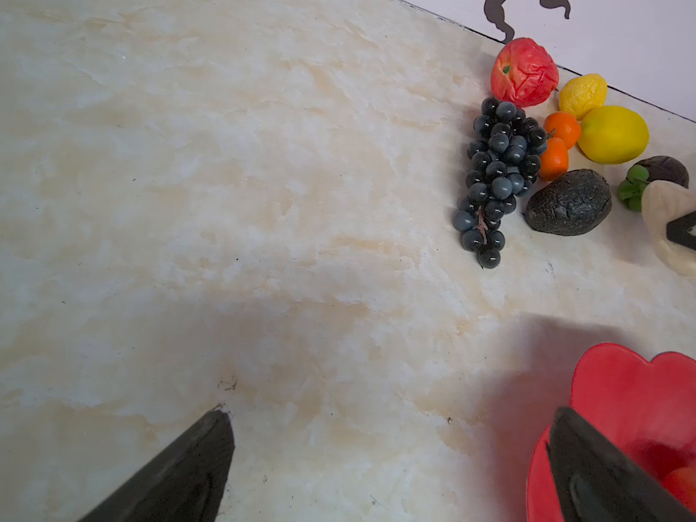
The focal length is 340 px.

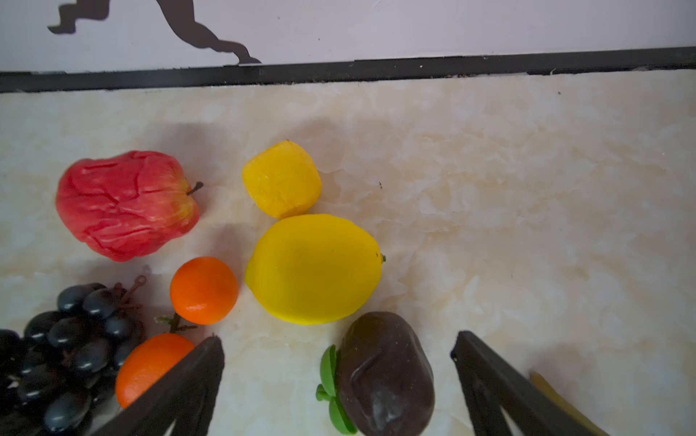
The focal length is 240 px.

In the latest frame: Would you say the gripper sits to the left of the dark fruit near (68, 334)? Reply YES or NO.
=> NO.
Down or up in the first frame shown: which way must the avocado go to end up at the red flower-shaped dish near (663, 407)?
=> Down.
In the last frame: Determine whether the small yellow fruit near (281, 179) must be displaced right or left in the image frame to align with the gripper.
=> Right.
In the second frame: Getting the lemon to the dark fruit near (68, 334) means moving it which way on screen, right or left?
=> Left.
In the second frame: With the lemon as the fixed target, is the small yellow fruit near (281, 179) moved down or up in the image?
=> Down.
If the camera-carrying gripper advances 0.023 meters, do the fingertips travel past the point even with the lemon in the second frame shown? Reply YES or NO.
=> NO.
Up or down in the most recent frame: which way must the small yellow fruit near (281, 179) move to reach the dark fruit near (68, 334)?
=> Down.
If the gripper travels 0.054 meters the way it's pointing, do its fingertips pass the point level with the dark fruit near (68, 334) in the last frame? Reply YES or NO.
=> YES.
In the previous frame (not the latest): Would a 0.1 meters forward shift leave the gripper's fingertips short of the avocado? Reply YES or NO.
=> YES.
